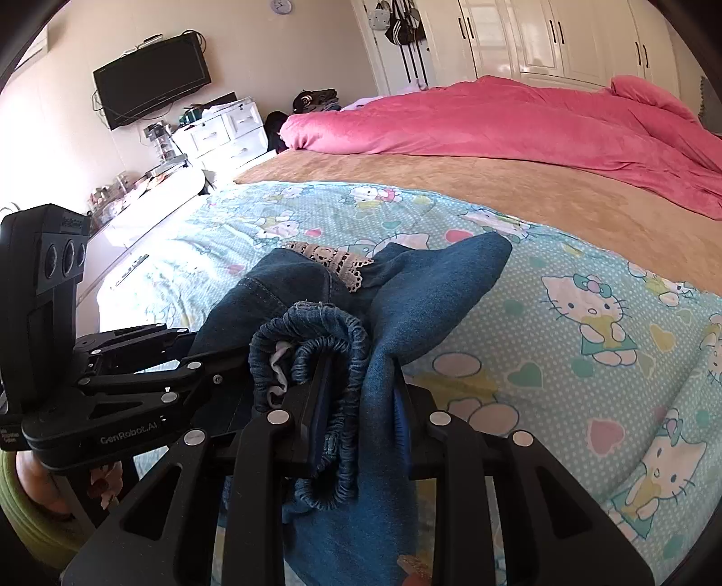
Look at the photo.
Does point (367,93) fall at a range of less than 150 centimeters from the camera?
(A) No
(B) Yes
A
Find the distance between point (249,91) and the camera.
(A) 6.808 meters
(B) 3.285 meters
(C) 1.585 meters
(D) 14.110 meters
C
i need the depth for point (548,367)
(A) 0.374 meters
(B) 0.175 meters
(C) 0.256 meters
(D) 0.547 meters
B
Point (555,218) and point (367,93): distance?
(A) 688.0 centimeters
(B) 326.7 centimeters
B
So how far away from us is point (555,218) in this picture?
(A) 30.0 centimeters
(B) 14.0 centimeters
A
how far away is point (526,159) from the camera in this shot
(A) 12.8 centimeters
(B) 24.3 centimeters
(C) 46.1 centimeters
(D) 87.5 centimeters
C
